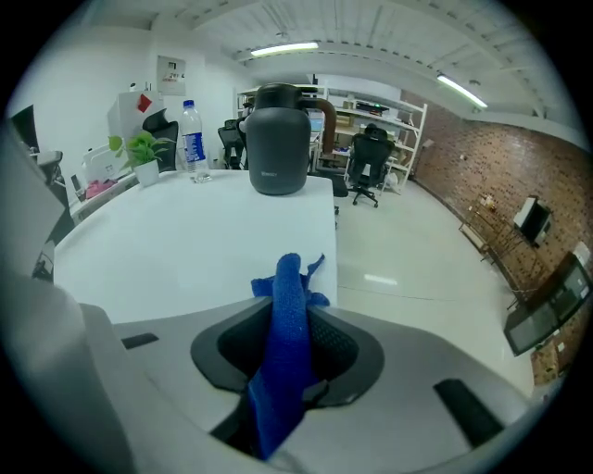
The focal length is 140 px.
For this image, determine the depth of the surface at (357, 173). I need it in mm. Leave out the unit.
1857
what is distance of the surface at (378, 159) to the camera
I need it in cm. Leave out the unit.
161.5
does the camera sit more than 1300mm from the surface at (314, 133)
Yep.
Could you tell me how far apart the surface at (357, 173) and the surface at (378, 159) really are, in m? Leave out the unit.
0.358
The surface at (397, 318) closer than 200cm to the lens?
Yep.
